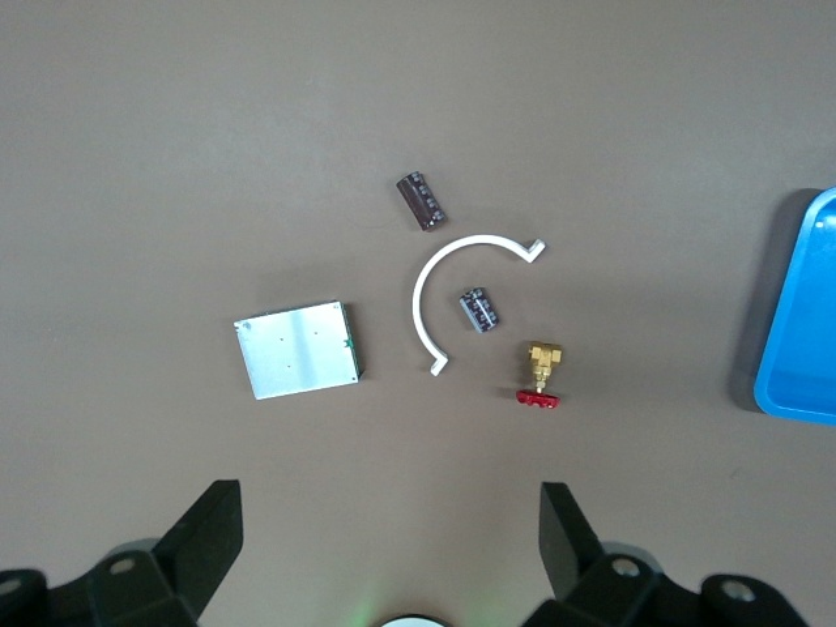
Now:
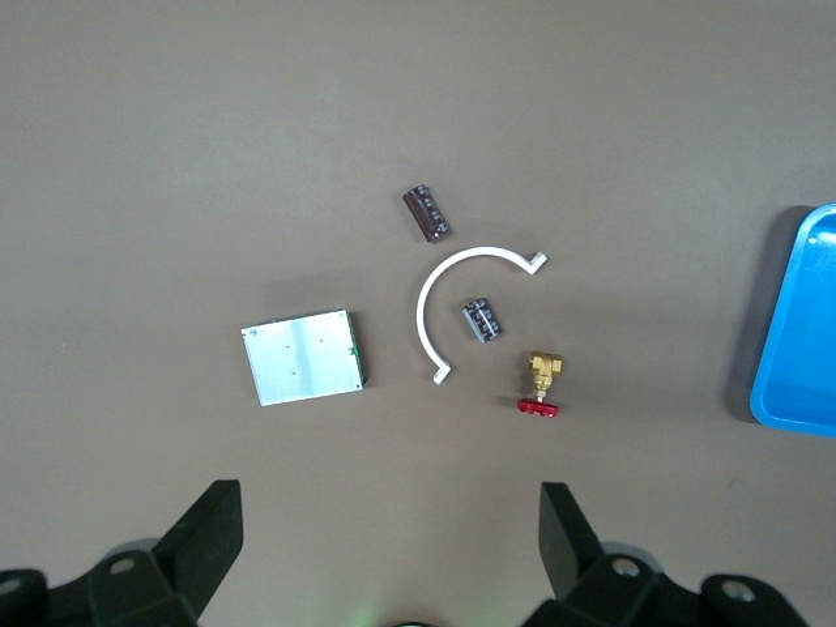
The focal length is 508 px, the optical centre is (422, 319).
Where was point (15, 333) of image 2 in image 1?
[4, 329]
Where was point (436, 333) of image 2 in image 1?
[433, 324]
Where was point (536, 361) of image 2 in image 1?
[535, 351]
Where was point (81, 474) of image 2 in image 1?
[76, 471]
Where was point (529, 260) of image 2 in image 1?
[527, 248]
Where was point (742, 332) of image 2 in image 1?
[746, 319]
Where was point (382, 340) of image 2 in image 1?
[377, 331]
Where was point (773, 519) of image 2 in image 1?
[778, 509]
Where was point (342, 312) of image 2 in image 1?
[337, 304]
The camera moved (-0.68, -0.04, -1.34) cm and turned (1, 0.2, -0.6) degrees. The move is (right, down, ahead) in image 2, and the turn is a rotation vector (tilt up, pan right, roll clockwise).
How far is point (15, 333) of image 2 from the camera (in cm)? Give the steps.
Match in image 1: (4, 329)
Lens distortion: small
With the camera's turn undone = (4, 329) rotated by (-1, -0.2, 0.6) degrees = (1, 334)
Shift in x = 1 - 15 = -14 px
Pixels from centre = 1 - 422 = -421 px
Depth = (focal length × move right - pixels from centre × move ahead) / shift = (508 × (-0.68) - (-421) × (-1.34)) / (-14) = (-345.44 - 564.14) / (-14) = -909.58 / (-14) = 65.0 cm
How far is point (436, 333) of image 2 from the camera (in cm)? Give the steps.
Match in image 1: (433, 324)
Lens distortion: small
With the camera's turn undone = (433, 324) rotated by (-1, -0.2, 0.6) degrees = (431, 333)
Shift in x = 431 - 436 = -5 px, too small to triangulate
Depth by eye ≈ 62.9 cm
